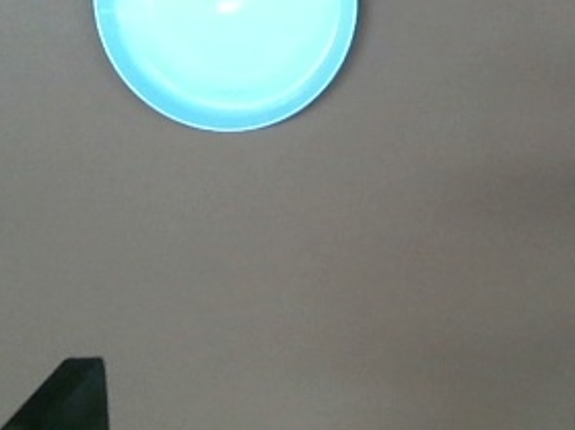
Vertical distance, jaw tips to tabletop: 426 millimetres
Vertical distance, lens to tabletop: 579 millimetres
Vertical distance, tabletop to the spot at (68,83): 0 millimetres
